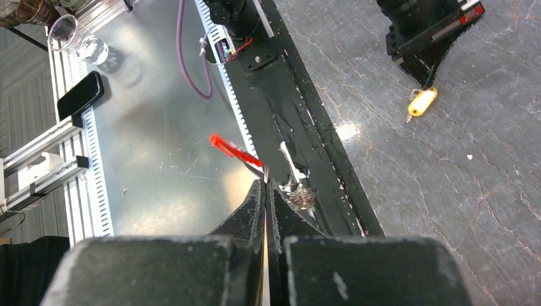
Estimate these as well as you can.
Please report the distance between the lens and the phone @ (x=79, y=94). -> 66.8 cm
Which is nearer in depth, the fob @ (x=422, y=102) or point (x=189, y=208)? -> the fob @ (x=422, y=102)
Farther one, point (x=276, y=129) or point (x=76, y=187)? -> point (x=76, y=187)
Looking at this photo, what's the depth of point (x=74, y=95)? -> 67.4 cm
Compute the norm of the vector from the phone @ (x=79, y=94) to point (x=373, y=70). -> 67.3 cm
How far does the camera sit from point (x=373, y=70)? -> 45.1 cm
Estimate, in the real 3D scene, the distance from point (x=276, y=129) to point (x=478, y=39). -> 33.4 cm
